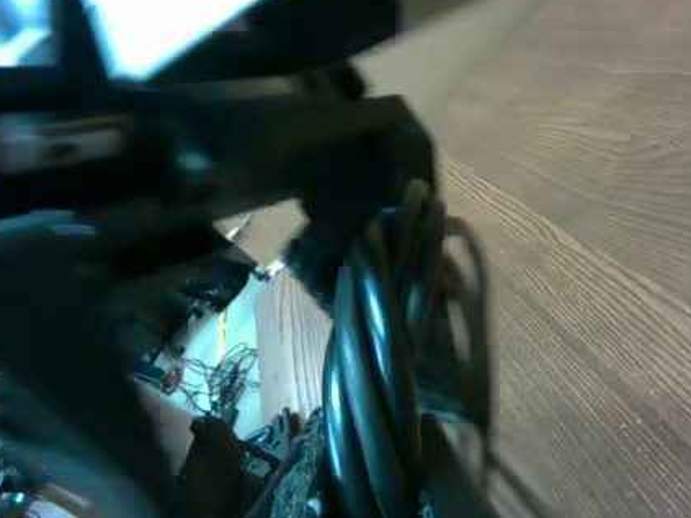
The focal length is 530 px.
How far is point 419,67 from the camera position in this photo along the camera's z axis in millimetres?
924

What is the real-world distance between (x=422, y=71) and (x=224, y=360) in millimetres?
2472

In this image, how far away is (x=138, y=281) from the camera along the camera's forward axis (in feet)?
0.44

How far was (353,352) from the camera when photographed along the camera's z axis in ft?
0.28

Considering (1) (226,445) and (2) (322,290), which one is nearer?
(2) (322,290)

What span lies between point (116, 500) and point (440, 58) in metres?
0.94

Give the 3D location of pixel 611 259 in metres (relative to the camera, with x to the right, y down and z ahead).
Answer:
(0.231, 0.000, 0.442)

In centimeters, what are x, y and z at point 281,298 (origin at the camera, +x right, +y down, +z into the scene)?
(-10.5, 6.6, 91.3)

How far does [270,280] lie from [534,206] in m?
0.57

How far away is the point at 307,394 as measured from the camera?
2.161 feet

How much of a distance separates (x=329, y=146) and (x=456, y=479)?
8.7 centimetres

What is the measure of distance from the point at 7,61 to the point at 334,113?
0.07 metres

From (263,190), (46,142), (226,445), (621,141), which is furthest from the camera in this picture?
(621,141)

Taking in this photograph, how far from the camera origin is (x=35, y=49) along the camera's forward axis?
0.11 m

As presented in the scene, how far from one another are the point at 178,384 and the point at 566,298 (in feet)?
10.49

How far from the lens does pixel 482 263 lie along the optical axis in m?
0.57

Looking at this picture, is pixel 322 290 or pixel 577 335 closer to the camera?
pixel 322 290

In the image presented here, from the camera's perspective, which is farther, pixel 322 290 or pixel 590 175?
pixel 590 175

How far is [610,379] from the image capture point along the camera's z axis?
375mm

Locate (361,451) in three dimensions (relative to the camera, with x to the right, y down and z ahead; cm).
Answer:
(0.2, 2.7, 7.5)

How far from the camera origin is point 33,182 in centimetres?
10.2

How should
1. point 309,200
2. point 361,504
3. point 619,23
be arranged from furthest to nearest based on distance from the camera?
point 619,23 > point 309,200 > point 361,504

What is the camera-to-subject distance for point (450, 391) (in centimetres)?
14.4
